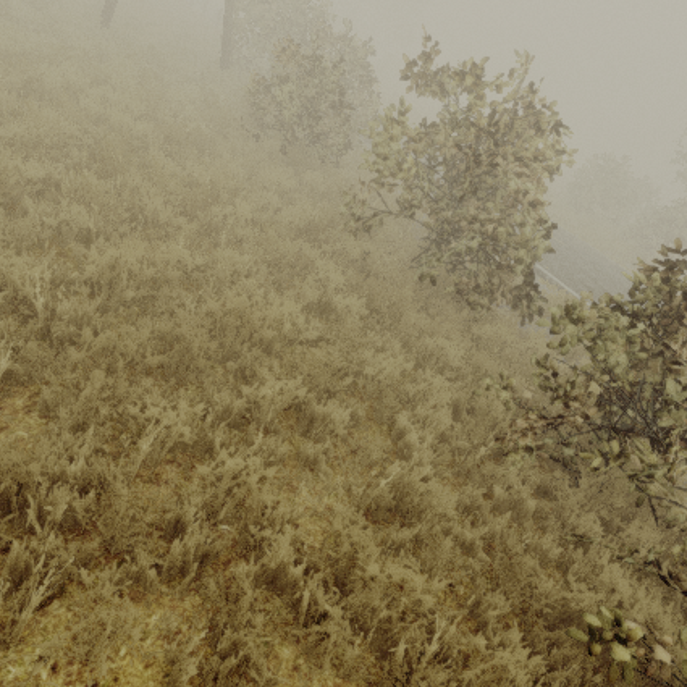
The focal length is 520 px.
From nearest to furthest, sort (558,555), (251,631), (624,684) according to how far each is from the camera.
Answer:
(251,631), (624,684), (558,555)

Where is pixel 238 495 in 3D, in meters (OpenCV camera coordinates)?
(-0.70, 1.01, 3.52)

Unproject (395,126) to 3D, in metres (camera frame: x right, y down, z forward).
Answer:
(0.74, -3.07, 7.19)

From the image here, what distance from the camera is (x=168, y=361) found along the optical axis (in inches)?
179

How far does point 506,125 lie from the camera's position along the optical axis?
732 centimetres

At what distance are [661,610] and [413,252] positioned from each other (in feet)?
22.3

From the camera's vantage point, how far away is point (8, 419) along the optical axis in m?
3.62

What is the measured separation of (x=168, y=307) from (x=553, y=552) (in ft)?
13.7

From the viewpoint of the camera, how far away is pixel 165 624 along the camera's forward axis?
2.94 meters

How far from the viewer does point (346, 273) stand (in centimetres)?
744

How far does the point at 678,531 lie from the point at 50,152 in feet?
27.2

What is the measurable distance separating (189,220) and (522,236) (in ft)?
14.7

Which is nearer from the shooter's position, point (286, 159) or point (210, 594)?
point (210, 594)

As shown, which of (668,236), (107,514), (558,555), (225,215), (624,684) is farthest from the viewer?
(668,236)

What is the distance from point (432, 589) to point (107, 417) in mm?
2464

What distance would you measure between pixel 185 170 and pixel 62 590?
22.9ft

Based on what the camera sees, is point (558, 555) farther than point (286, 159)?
No

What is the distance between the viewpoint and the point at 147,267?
5.14 m

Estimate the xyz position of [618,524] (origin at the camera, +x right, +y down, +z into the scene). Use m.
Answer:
(2.78, 1.82, 5.19)

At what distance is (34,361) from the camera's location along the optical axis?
394 centimetres

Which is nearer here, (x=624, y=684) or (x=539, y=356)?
(x=624, y=684)

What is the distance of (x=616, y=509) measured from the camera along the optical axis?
17.9ft

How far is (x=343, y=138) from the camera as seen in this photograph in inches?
450
